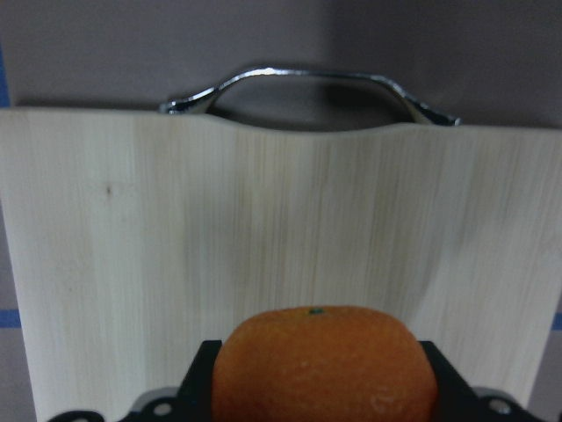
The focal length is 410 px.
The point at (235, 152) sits 15.9 cm from the camera.
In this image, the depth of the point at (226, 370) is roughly 11.9 cm.
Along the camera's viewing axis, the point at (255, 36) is 15.8 cm out.
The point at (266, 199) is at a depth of 16.4 cm.
